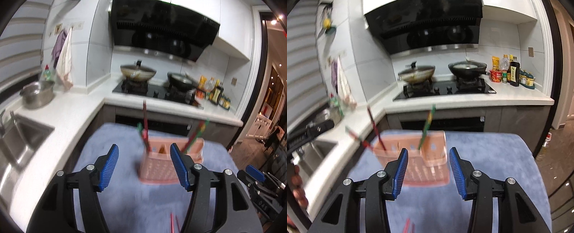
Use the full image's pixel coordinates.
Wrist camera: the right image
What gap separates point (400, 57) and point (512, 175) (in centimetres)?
131.7

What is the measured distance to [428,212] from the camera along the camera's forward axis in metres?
0.23

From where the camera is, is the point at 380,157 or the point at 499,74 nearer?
the point at 380,157

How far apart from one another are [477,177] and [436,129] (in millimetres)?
757

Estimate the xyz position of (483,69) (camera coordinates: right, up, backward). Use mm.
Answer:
(385, 349, -762)

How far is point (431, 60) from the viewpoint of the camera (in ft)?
3.67

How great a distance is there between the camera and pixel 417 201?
262 mm

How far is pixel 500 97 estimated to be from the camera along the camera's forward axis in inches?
26.20

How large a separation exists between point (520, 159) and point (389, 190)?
42.4 centimetres

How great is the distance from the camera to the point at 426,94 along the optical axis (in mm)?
851

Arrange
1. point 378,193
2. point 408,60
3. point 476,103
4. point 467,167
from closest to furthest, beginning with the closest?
point 378,193 → point 467,167 → point 476,103 → point 408,60

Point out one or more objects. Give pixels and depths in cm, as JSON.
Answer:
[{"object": "green chopstick", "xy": [427, 127], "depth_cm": 26.9}]

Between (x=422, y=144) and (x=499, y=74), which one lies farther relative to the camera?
(x=499, y=74)

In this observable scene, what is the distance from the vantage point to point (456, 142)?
45.6 centimetres

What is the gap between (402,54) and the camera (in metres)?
1.07

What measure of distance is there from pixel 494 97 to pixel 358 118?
88.9cm

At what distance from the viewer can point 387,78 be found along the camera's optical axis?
1.10 meters

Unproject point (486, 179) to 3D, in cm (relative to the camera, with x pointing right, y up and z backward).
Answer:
(3.7, -4.1, -6.4)
